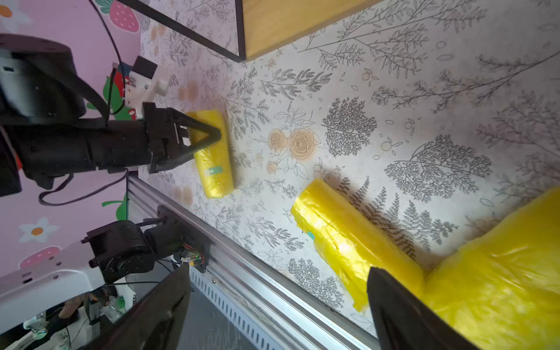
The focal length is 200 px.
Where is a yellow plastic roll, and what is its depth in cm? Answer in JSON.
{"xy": [354, 247], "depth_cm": 18.5}
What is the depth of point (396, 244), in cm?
20.5
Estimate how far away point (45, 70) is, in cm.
17.5
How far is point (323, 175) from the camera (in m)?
0.24
